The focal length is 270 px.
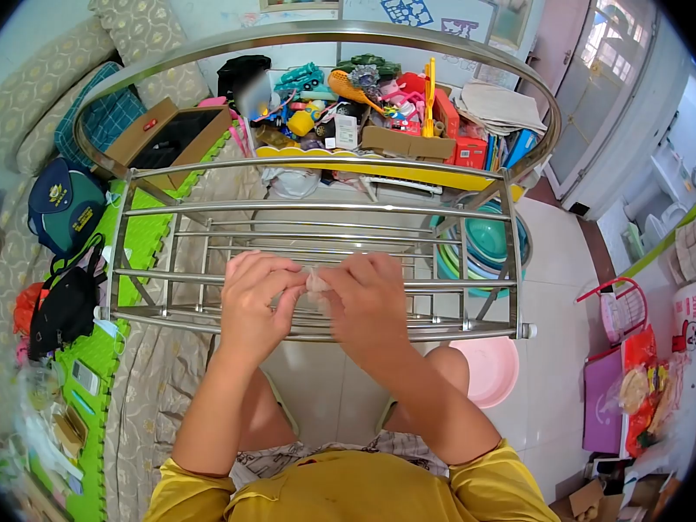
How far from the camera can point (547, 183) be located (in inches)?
65.47

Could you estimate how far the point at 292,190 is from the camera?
48.54 inches

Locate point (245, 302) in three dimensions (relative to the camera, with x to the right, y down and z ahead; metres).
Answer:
(-0.090, 0.036, 0.221)

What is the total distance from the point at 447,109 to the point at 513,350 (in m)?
0.95

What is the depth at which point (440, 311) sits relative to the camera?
61.3 cm

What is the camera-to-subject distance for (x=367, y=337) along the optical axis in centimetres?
22.7

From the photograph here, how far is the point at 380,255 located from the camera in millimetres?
266

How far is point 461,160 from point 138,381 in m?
1.30

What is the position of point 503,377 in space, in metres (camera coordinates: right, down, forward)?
(0.622, 0.462, 0.861)

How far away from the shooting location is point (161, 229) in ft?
1.96

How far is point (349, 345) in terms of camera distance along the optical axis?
0.779 feet

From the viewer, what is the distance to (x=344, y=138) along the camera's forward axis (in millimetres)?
982

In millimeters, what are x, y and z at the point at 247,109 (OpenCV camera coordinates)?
(-377, -581, 849)

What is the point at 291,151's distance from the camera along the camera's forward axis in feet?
3.17
